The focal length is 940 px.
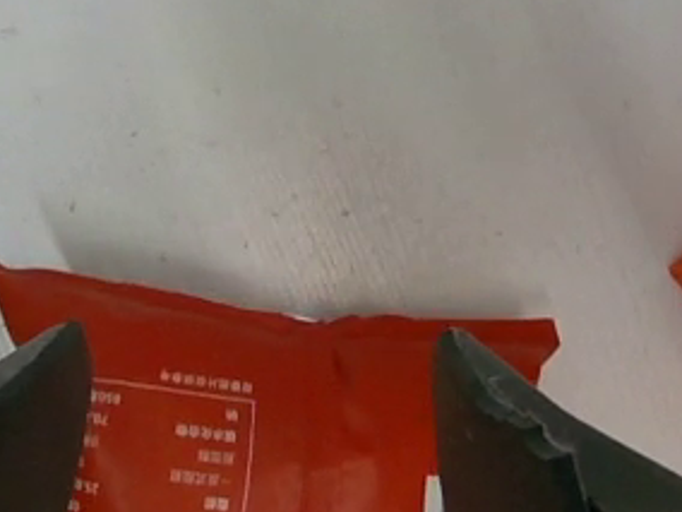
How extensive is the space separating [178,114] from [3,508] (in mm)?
251

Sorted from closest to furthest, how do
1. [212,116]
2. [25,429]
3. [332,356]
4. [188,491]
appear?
[25,429] → [188,491] → [332,356] → [212,116]

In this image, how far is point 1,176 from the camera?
1.092 feet

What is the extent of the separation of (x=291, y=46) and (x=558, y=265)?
0.130m

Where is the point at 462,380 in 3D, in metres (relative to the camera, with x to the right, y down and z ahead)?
(0.015, 0.016, 0.122)

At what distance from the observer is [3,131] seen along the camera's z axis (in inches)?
13.09

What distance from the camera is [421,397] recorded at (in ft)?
0.958

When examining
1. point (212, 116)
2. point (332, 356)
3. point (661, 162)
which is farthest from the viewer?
point (661, 162)

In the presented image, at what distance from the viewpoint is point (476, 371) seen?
12.2cm

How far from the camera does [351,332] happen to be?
312 millimetres

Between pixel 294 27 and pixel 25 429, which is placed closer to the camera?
pixel 25 429

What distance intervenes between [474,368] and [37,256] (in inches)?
9.74

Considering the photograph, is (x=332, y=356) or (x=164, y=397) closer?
(x=164, y=397)

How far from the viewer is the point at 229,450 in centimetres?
26.3

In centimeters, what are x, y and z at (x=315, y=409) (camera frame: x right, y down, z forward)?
(-0.8, 4.5, 27.7)

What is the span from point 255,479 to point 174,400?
1.26 inches

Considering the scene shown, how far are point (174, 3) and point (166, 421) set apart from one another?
159 mm

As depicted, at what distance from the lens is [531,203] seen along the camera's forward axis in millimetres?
360

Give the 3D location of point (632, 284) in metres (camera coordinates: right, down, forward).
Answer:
(0.112, 0.011, 0.366)

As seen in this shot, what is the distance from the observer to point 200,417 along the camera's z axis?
26.5 centimetres

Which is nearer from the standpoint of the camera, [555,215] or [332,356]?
[332,356]

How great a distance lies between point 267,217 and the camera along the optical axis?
34.6 centimetres

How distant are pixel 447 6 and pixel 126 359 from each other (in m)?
0.181
